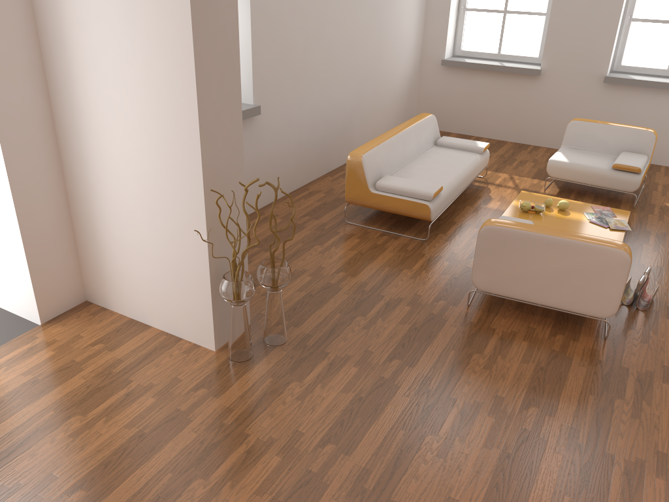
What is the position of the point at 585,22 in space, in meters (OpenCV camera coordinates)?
(3.06, -2.79, 7.09)

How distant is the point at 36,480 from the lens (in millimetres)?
2580

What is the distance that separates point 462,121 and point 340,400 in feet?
19.9

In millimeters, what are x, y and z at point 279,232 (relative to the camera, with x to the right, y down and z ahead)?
(-478, -163, 5073)

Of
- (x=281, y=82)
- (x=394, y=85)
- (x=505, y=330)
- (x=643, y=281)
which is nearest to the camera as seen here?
(x=505, y=330)

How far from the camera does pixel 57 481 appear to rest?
2.58m

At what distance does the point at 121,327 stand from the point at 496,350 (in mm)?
2361

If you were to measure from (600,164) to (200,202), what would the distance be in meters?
4.57

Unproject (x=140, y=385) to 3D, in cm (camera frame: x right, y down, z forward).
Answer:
(-107, 74, 318)

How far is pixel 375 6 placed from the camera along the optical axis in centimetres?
665

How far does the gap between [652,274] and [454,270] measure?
1.57 m

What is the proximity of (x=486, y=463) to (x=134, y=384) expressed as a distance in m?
1.90

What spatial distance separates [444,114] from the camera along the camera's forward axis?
8.38 meters

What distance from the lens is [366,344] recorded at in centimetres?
360

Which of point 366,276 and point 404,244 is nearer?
point 366,276

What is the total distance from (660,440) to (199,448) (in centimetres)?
230

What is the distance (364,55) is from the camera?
22.0 feet

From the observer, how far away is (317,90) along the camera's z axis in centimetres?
596

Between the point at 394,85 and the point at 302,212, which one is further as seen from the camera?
the point at 394,85

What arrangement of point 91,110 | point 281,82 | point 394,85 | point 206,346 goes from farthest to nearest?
point 394,85
point 281,82
point 206,346
point 91,110

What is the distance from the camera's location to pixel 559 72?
293 inches

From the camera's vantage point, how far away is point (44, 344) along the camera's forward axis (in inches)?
137

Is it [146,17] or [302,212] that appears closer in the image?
[146,17]
